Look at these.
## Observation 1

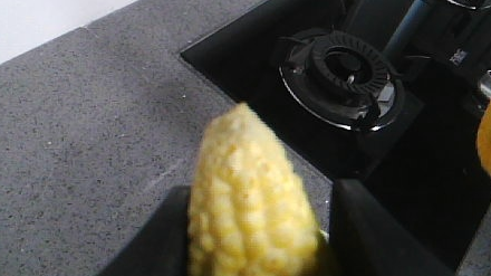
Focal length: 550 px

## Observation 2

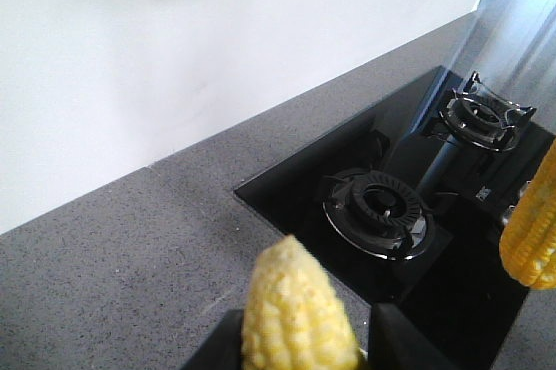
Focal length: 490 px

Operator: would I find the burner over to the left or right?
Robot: Right
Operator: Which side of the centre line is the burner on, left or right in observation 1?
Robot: Right
